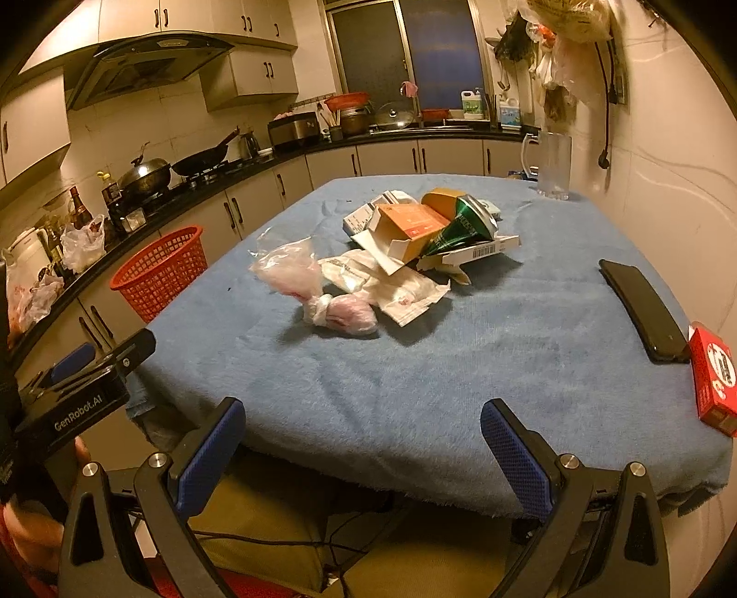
The camera is separated from the surface at x=363, y=306 by 22.6 cm.
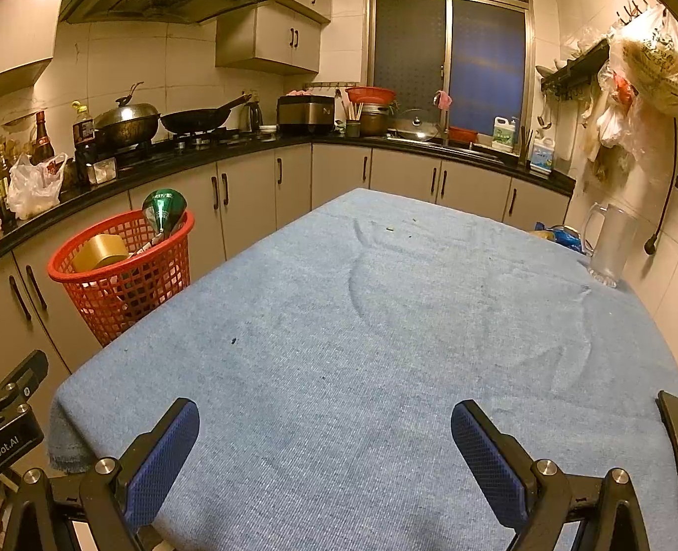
The camera is separated from the surface at x=414, y=77 by 174.3 cm.
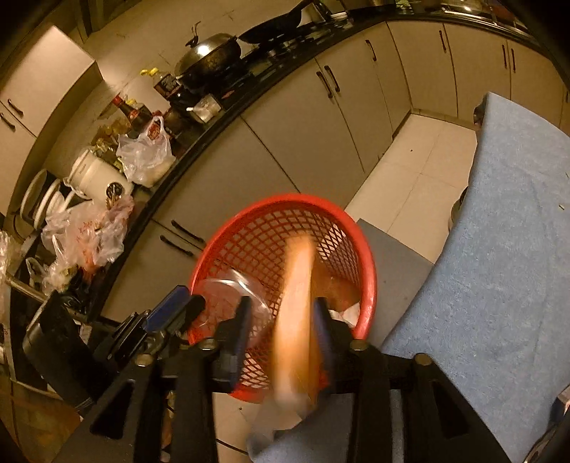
The camera is separated from the low grey stand at x=395, y=256 by 31.1 cm.
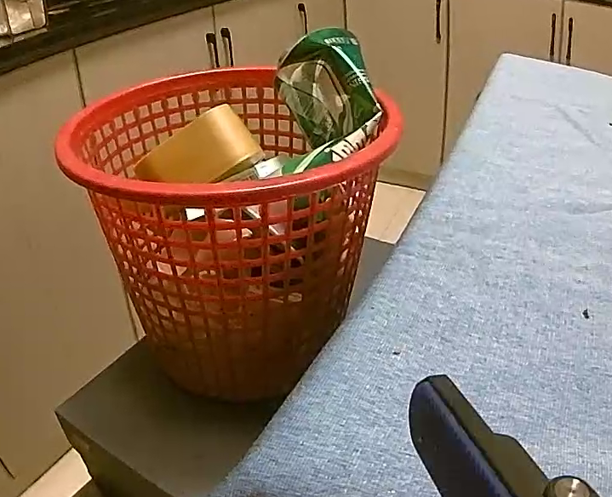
The camera is separated from the brown tape roll at x=202, y=152 by 25.5 cm.
